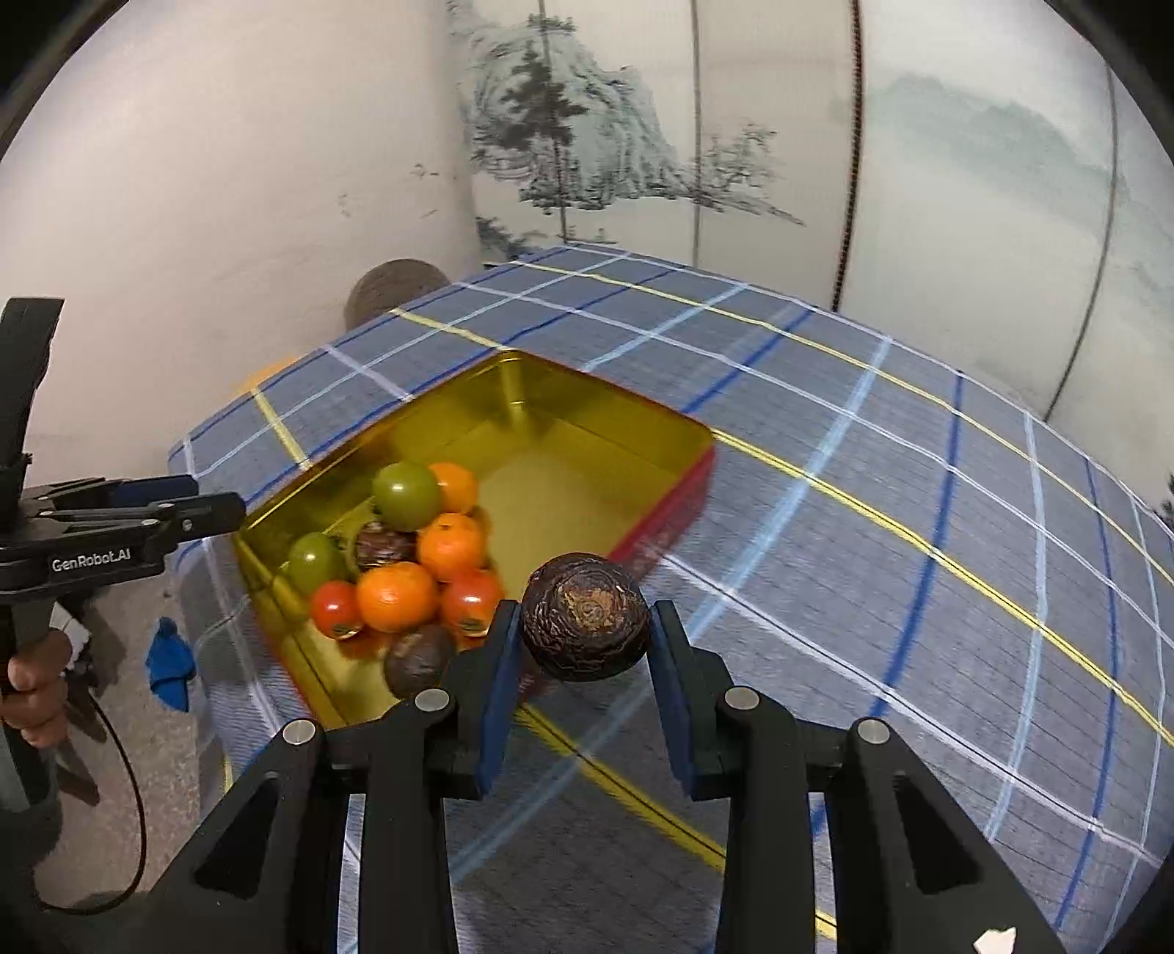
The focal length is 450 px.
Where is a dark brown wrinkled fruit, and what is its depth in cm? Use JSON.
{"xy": [585, 610], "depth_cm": 10.8}
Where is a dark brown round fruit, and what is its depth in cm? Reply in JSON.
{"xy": [422, 654], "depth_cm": 17.5}
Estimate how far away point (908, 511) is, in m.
0.248
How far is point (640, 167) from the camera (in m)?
1.002
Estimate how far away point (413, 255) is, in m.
1.507
